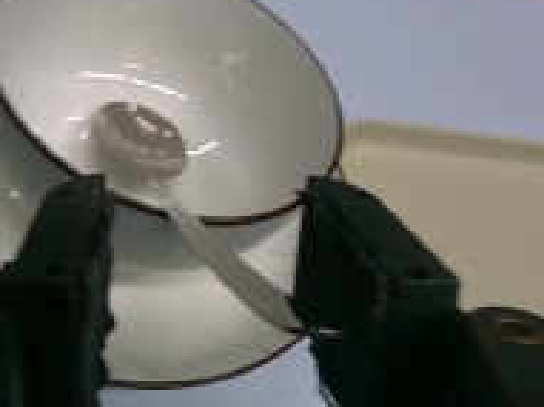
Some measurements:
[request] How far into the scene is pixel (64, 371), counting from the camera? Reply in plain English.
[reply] Relative to the camera, pixel (64, 371) sits at a depth of 7.4 cm.
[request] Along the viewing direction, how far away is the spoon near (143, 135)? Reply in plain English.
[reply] The z-distance from the camera to the spoon near (143, 135) is 19.7 cm.
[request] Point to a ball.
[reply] I can't spot any ball.
